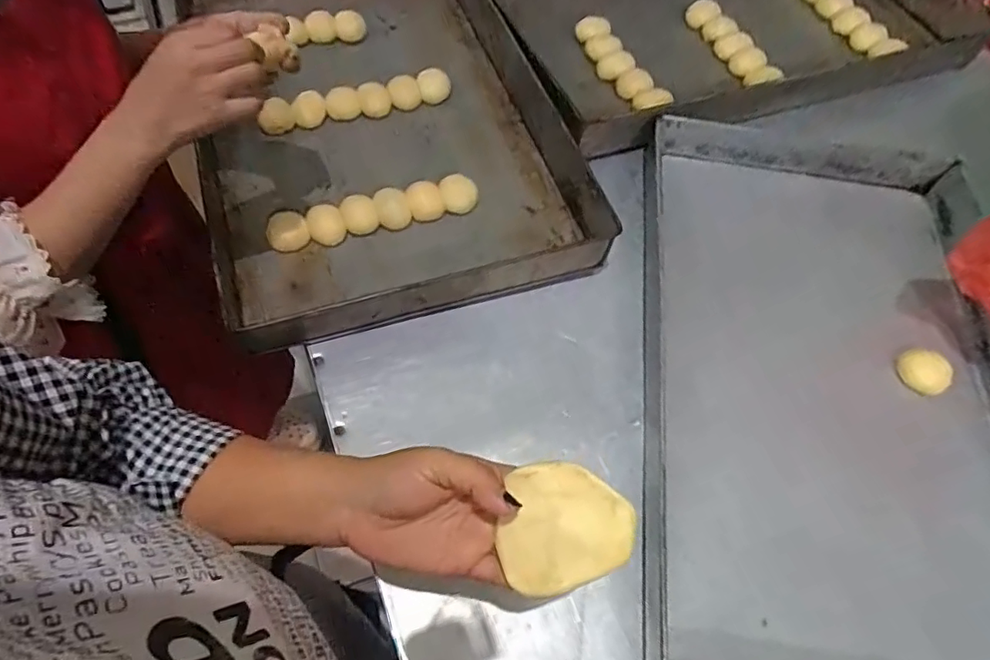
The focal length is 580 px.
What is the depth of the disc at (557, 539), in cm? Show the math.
Endpoints: (496, 533), (636, 532)
Real size ≈ 8.3 cm
Size in the image = √((636 - 496)² + (533 - 532)²) = 140 px
Depth = focal length · real size / size in the image = 580 · 8.3 / 140 = 34.4 cm
